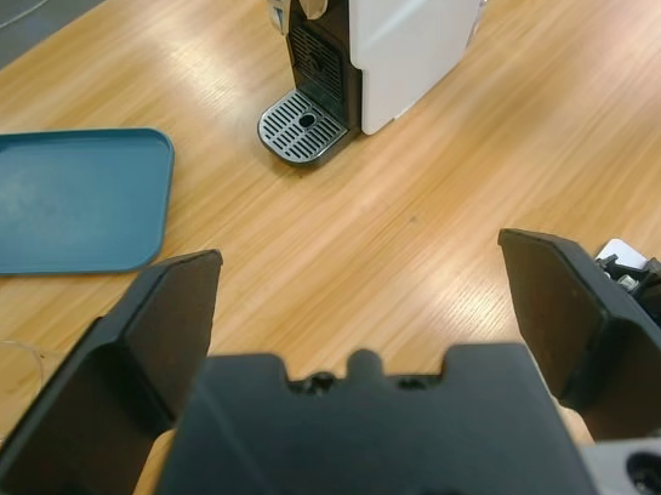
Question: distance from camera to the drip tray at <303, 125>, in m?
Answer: 0.414m.

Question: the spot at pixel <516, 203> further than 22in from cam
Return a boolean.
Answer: False

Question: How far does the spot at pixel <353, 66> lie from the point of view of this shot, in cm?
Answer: 33.1cm.

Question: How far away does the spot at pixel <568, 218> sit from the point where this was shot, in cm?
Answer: 37.8cm.

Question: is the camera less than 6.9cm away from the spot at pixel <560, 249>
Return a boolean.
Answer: False

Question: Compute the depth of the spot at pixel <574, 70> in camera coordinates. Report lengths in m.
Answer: 0.451m.

